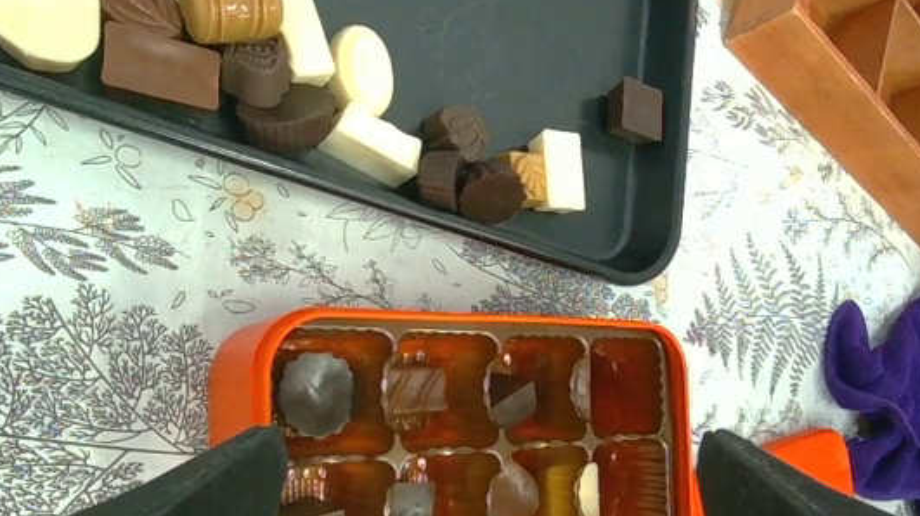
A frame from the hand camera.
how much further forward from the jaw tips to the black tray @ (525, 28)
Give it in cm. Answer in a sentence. The approach-axis offset between the TCP and the black tray @ (525, 28) is 26.4 cm.
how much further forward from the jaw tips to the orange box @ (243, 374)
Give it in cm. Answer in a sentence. The approach-axis offset between the TCP and the orange box @ (243, 374) is 5.9 cm.
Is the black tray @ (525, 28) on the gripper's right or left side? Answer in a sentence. Relative to the end effector, the black tray @ (525, 28) falls on the right.
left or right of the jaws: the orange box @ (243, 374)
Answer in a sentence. In the photo, the orange box @ (243, 374) is found to the left of the gripper.
